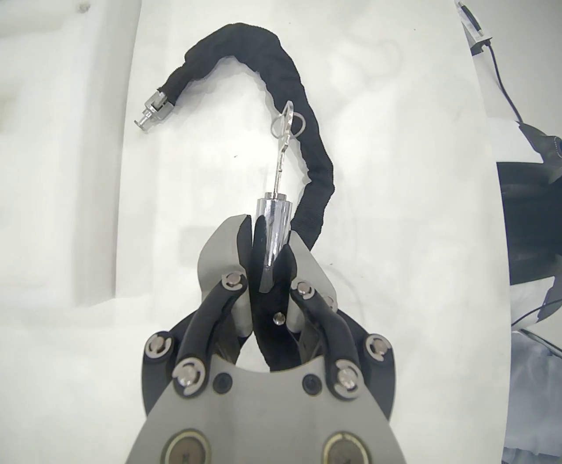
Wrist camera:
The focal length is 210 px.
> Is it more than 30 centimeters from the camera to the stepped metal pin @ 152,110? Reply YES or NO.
NO
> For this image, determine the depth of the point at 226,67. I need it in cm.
19.7 centimeters
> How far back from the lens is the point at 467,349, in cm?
19.6 centimeters
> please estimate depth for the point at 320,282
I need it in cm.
9.7 centimeters
